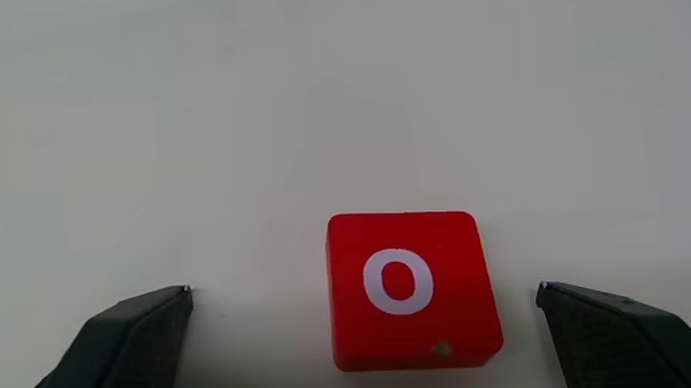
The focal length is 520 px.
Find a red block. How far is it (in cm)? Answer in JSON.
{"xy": [412, 299], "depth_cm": 9.9}
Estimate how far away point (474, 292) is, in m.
0.100
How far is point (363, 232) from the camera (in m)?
0.105
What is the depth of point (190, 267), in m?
0.115
